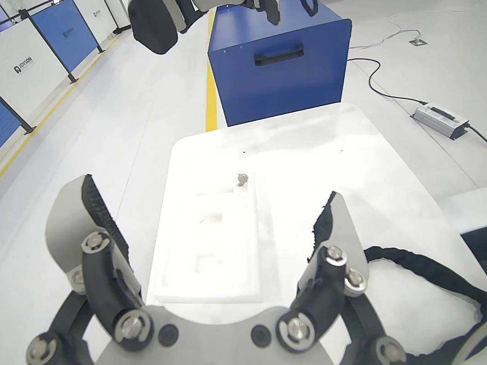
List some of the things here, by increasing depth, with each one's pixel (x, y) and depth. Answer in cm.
1. small gray metal part: [335, 255]; 8.4 cm
2. silver power adapter: [451, 124]; 114.3 cm

